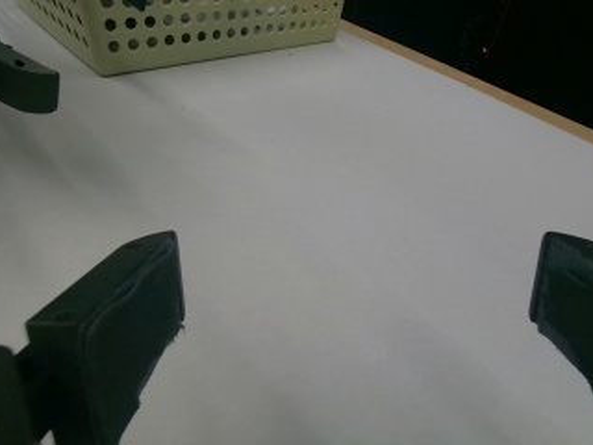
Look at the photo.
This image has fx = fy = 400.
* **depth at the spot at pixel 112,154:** 0.242 meters
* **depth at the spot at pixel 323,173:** 0.255 meters
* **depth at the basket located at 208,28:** 0.351 meters
